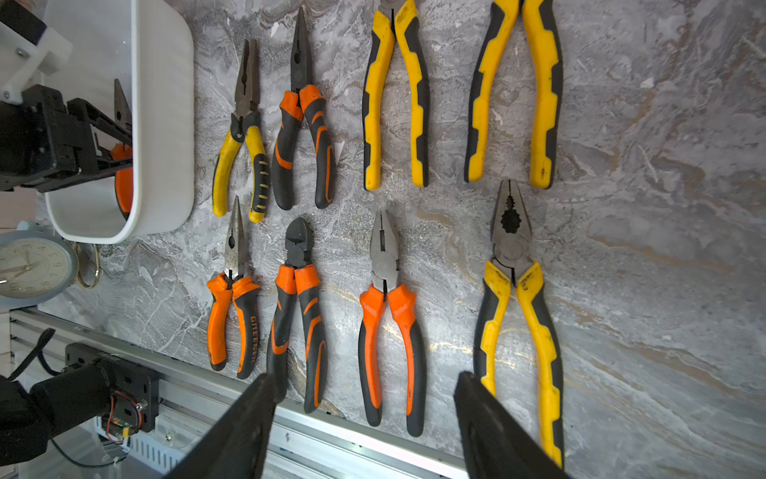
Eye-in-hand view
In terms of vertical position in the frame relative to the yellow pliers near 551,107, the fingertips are further down.
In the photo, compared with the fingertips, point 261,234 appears higher.
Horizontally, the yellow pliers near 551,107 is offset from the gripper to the right.
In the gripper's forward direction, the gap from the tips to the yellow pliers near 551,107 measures 0.12 meters.
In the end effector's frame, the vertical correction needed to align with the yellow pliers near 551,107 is 0.08 meters up.
